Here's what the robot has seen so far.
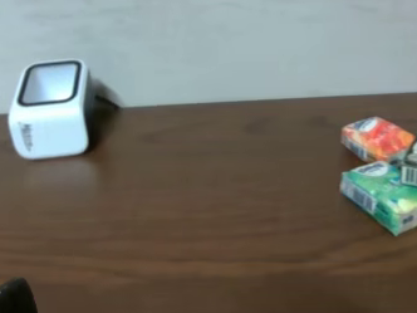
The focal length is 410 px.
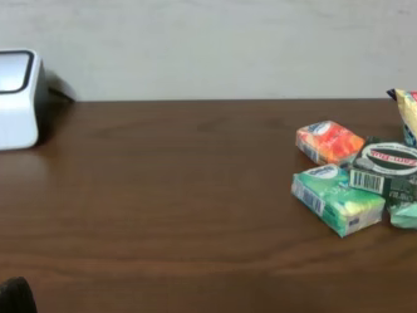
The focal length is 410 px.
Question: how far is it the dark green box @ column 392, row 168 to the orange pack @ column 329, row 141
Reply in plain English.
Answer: Approximately 3.9 inches.

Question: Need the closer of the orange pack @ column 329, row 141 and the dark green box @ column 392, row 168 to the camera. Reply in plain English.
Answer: Should be the dark green box.

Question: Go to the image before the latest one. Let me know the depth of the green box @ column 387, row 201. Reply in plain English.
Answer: Estimated at 13.4 inches.

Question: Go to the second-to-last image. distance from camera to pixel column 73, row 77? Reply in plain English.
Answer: That's 20.2 inches.

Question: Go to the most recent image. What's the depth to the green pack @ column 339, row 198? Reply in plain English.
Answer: 14.1 inches or so.

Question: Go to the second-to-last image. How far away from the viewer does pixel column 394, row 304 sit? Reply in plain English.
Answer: Around 11.1 inches.

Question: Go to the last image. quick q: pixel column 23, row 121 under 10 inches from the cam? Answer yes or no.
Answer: No

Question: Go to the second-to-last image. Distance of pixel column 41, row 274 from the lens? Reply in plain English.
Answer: 13.5 inches from the camera.

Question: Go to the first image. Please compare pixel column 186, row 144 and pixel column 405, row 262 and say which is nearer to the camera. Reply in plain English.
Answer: Pixel column 405, row 262.

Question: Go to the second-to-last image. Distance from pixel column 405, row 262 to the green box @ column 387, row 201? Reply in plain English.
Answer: 2.0 inches or so.

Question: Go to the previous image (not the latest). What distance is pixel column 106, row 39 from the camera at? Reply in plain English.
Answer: The camera is 22.3 inches from pixel column 106, row 39.

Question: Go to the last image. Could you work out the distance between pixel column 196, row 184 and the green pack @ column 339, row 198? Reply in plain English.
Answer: I'd say 5.8 inches.

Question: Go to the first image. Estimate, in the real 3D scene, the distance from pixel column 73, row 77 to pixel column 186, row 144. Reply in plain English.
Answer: 6.4 inches

